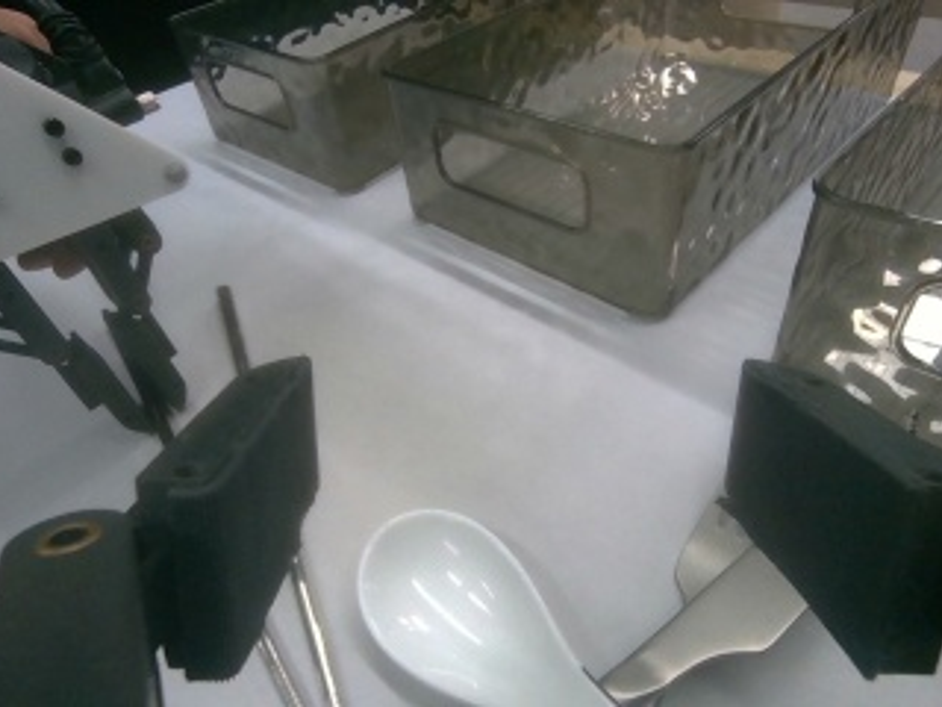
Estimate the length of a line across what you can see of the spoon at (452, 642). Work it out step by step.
Physical span ≈ 4.1 cm
Opposite edges: (409, 672), (534, 589)
Apparent span = √((534 − 409)² + (672 − 589)²) = 150 px
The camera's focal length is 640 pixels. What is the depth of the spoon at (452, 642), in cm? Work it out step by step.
Distance from the camera = focal length × physical span / apparent span = 640 × 4.1 / 150 = 17.5 cm
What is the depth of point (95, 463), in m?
0.24
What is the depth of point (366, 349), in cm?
27.0
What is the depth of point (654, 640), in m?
0.16
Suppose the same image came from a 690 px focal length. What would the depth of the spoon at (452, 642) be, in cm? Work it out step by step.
Distance from the camera = focal length × physical span / apparent span = 690 × 4.1 / 150 = 18.9 cm
